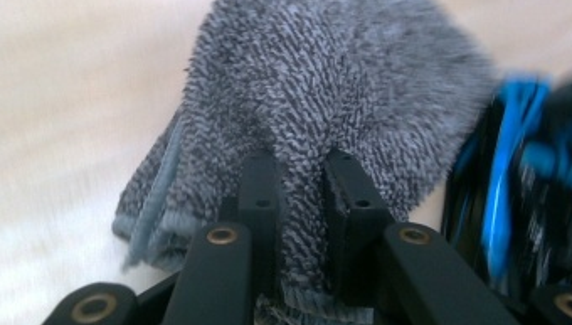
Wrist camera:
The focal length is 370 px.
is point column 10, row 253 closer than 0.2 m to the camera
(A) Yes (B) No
(A)
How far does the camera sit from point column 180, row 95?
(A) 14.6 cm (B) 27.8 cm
(A)
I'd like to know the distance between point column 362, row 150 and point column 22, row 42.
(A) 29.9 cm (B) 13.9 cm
(B)
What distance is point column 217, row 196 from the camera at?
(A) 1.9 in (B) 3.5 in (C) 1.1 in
(B)
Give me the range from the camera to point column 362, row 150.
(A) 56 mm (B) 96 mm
(B)
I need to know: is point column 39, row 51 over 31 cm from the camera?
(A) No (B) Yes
(A)
